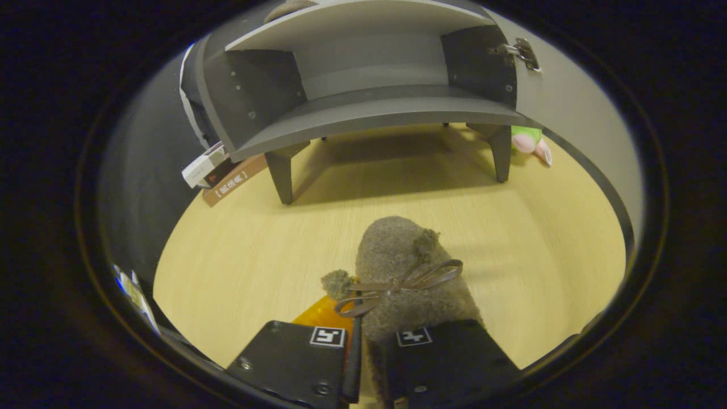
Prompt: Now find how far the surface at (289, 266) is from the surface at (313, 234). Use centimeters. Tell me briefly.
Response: It's about 5.7 centimeters.

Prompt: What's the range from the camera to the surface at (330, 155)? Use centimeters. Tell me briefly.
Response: That's 38.8 centimeters.

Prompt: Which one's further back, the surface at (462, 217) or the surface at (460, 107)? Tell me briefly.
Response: The surface at (462, 217), by depth.

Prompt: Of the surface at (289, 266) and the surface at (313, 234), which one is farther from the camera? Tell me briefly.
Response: The surface at (313, 234).

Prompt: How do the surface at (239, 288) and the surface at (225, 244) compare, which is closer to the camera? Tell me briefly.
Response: The surface at (239, 288).

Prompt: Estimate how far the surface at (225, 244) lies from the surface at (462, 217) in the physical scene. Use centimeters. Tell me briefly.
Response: About 36.4 centimeters.

